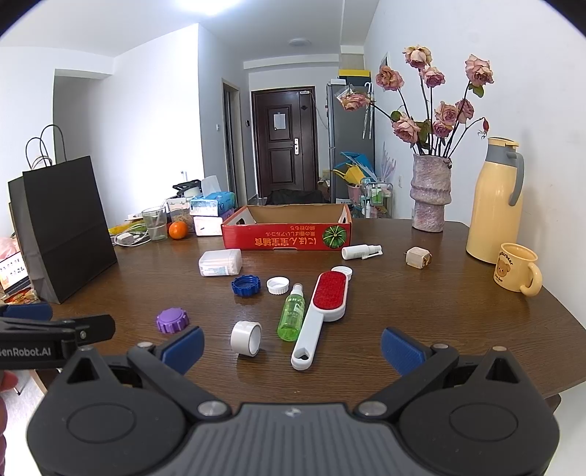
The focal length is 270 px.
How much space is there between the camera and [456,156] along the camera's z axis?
989mm

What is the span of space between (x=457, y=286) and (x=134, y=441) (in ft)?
1.85

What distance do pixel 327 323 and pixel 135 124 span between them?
140.12 inches

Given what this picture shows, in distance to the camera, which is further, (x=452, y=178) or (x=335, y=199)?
(x=335, y=199)

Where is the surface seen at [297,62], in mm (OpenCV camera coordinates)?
(50, -3497, 3763)

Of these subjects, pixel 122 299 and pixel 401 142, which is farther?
pixel 401 142

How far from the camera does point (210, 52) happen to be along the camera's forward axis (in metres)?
2.59

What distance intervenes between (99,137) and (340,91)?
327.1cm

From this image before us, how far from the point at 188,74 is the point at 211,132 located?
2.745 ft

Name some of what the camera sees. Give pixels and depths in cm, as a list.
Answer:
- red cardboard box (288, 236): 67.1 cm
- white tape roll (246, 338): 32.8 cm

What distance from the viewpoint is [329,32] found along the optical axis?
8.992ft

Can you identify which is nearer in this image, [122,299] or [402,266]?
[122,299]

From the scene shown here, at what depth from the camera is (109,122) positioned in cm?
265.2

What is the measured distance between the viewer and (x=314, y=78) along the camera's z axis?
4.06 m

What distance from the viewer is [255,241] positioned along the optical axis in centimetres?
68.7

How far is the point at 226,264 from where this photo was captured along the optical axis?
0.56m

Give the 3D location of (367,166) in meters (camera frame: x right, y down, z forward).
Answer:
(0.773, -1.046, 2.710)

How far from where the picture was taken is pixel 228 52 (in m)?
3.15
